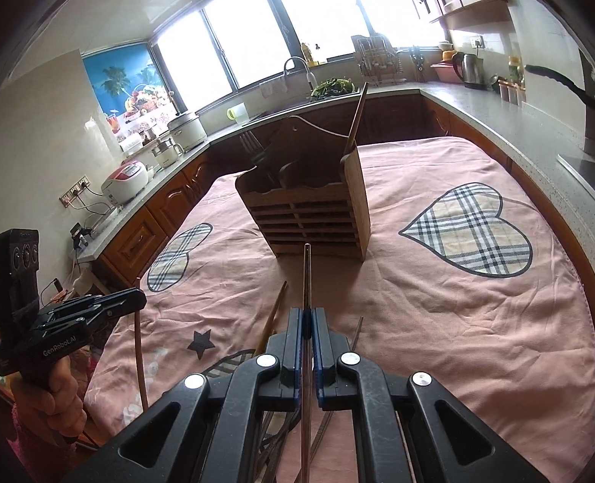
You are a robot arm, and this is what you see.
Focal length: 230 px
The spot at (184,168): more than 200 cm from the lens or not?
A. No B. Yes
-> A
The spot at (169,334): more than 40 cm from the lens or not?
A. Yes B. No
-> B
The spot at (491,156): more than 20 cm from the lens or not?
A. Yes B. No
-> A
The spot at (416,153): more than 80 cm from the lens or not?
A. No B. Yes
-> A
